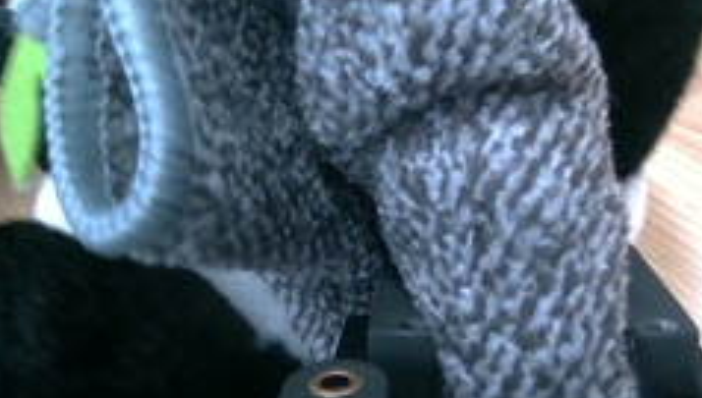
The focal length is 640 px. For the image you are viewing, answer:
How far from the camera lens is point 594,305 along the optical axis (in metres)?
0.068

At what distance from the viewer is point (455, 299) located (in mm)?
71

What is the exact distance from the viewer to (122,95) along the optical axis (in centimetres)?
8.5

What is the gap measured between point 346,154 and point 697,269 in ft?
0.415

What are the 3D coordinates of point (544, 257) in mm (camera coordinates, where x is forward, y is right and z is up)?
(68, 21, -6)

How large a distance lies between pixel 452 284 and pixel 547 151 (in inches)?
0.72

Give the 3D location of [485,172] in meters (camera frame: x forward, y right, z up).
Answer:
(0.069, 0.015, 0.003)

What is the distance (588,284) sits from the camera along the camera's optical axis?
2.67 inches

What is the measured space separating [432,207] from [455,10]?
0.021 m

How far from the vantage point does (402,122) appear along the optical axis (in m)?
0.073

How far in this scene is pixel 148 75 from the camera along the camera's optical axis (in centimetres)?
7.7

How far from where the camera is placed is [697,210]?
169 millimetres

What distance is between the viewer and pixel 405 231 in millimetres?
75

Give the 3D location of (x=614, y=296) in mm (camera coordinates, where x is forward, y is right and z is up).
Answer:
(70, 30, -11)

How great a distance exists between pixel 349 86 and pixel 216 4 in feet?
0.069

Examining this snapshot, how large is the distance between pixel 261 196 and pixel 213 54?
0.017 meters

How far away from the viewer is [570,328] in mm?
67

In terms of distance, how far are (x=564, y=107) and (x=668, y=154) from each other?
13.2 cm
